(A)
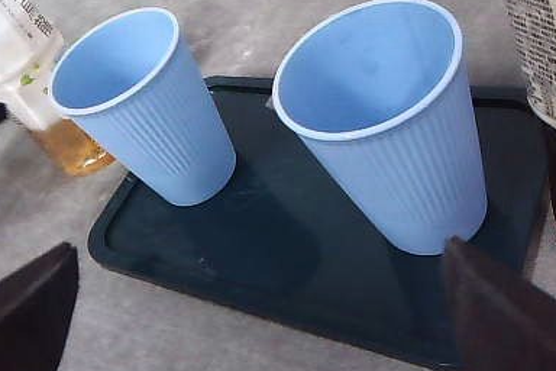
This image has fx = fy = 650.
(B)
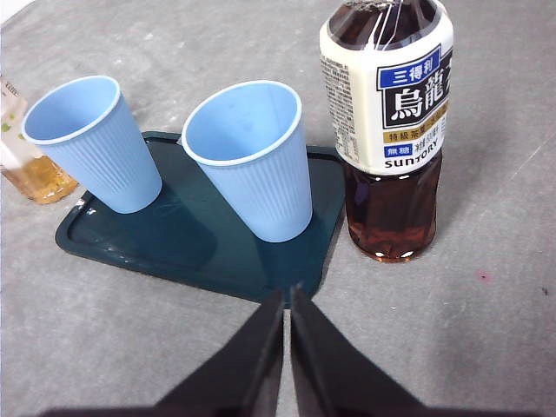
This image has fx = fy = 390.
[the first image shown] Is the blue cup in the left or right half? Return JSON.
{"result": "right"}
